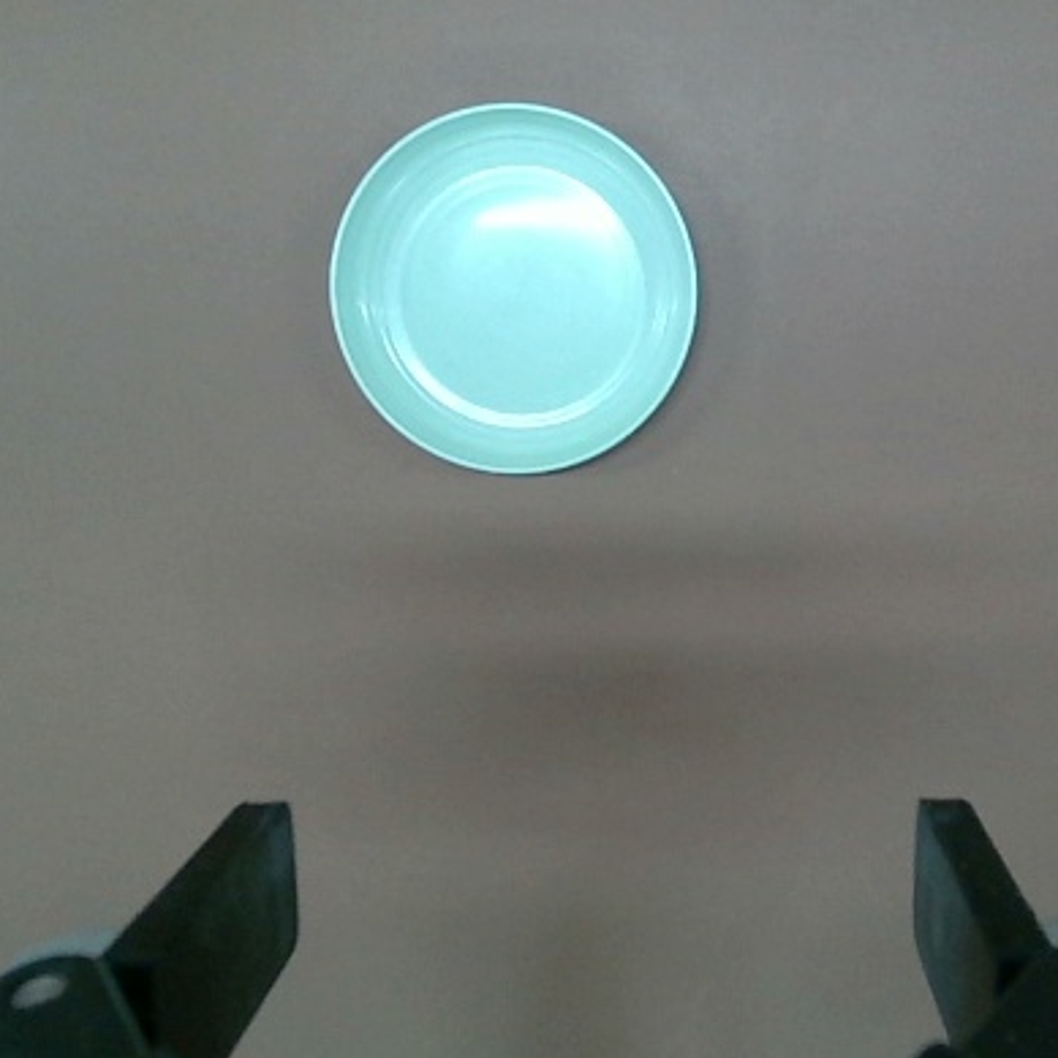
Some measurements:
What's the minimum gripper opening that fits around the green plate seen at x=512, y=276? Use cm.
19.7 centimetres
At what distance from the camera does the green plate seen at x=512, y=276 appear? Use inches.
23.0 inches
